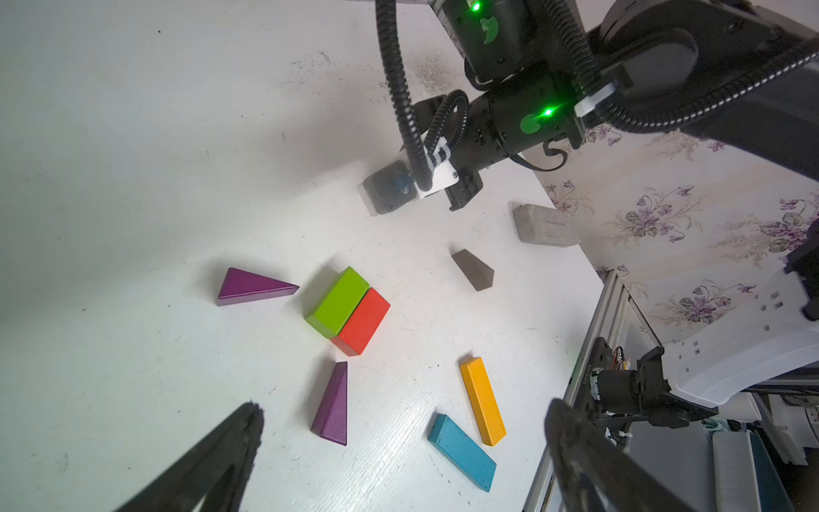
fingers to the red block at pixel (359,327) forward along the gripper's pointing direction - 15.8 centimeters
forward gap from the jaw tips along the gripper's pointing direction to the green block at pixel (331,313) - 15.5 centimeters
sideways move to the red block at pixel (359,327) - 4.4 centimeters to the left
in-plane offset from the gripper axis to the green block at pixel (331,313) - 6.9 centimeters to the left, 8.3 centimeters down
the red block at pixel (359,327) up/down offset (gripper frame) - 10.2 centimeters down
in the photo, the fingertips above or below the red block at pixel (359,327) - below
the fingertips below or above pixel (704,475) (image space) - above
